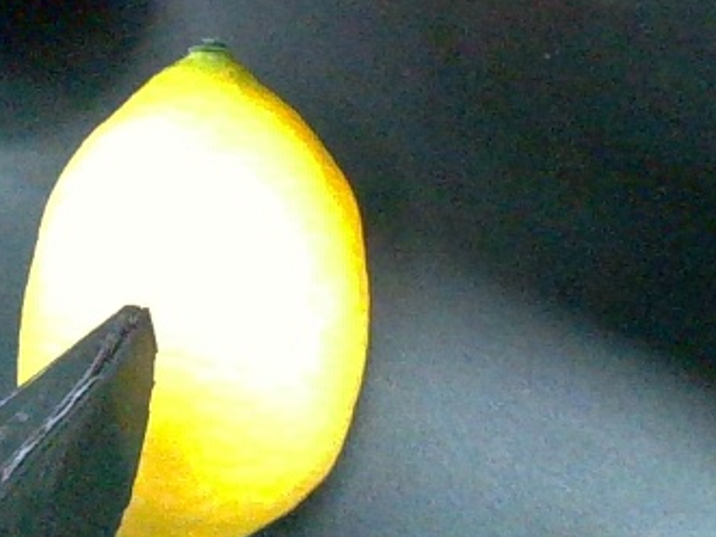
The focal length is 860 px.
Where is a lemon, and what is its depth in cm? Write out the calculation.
Pixel: (204, 211)
Endpoints: (79, 148), (317, 483)
Span in pixels = sqrt((317 - 79)^2 + (483 - 148)^2) = 411 px
Actual span: about 7.1 cm
Depth = focal length * actual span / span in pixels = 860 * 7.1 / 411 = 14.9 cm
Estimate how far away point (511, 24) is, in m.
0.214
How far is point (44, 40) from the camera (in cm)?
22.0
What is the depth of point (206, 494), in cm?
13.2
